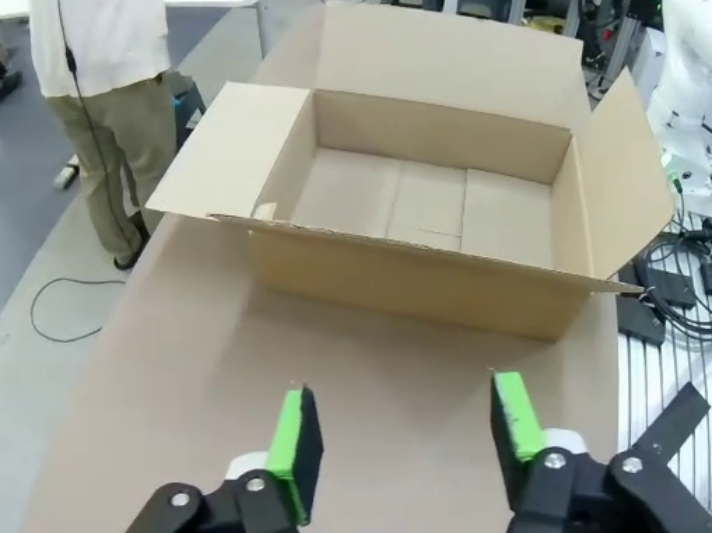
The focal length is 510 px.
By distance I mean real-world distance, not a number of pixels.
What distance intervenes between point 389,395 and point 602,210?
29.9 cm

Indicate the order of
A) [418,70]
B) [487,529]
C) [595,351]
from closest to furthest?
[487,529] → [595,351] → [418,70]

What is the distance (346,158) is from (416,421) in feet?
1.26

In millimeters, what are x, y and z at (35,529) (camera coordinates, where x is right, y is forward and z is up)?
(-336, 405, -279)

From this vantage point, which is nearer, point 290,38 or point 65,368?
point 290,38

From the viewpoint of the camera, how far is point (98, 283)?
5.421 ft

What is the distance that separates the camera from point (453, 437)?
0.48m

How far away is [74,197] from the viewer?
6.213ft

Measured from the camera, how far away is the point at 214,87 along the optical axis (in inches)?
91.06

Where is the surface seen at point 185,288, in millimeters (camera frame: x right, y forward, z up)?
(-203, 581, -27)

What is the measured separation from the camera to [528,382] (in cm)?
51.8

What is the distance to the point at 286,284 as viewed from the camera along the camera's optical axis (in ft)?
1.86

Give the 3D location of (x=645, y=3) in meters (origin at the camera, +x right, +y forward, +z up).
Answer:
(1.323, 1.816, 1.190)

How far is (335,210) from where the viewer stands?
25.74 inches

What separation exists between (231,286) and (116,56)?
0.71m

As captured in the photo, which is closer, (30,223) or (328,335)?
(328,335)

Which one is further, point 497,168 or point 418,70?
point 497,168

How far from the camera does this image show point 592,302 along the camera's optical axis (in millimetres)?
577

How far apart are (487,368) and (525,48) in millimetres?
399

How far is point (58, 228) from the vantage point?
5.893ft

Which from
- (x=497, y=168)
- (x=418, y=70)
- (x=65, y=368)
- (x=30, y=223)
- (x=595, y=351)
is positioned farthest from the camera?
(x=30, y=223)

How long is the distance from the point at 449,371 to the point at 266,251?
0.760 feet

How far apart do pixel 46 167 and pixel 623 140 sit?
231.4cm
